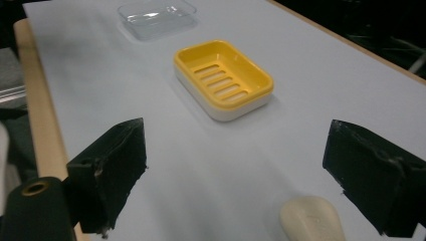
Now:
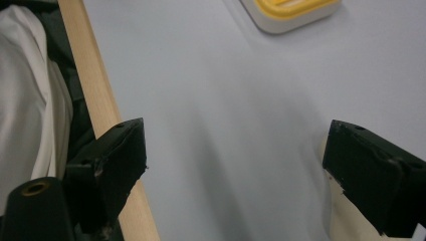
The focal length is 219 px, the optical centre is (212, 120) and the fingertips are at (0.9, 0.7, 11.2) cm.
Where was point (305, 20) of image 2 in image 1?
[248, 109]
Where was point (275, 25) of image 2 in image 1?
[225, 115]
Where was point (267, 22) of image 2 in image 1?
[218, 113]
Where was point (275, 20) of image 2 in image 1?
[224, 111]
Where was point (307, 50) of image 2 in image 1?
[255, 132]
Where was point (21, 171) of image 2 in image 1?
out of view
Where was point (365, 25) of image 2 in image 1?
[294, 109]
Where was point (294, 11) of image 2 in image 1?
[238, 103]
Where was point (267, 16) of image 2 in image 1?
[217, 109]
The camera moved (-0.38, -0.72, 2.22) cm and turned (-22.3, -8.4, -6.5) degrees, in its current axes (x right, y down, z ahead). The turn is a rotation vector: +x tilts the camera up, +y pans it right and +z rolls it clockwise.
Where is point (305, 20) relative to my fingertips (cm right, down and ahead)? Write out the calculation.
In image 1: (248, 109)
Lens distortion: small, but the parallax is too slight for a reliable depth
Estimated depth ≈ 21.4 cm
Right of the camera = (x - centre x) * depth / focal length = (305 - 212) * 21.4 / 219 = 9.1 cm
Down from the camera = (y - centre y) * depth / focal length = (20 - 120) * 21.4 / 219 = -9.8 cm
From the fingertips = (right, down, depth) - fingertips = (9.1, -9.8, 21.4) - (0.9, 0.7, 11.2) = (8.2, -10.5, 10.2) cm
Between the fingers? no
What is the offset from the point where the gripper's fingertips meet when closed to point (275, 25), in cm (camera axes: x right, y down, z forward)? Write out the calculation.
In image 1: (225, 115)
Lens distortion: small
Corrected for the turn = (225, 115) rotated by (22.3, 8.4, 6.5) degrees = (267, 27)
Shift in x = 267 - 275 = -8 px, too small to triangulate
Estimated depth ≈ 20.8 cm
Right of the camera = (x - centre x) * depth / focal length = (275 - 212) * 20.8 / 219 = 6.0 cm
Down from the camera = (y - centre y) * depth / focal length = (25 - 120) * 20.8 / 219 = -9.0 cm
From the fingertips = (right, down, depth) - fingertips = (6.0, -9.0, 20.8) - (0.9, 0.7, 11.2) = (5.1, -9.7, 9.6) cm
Between the fingers? no
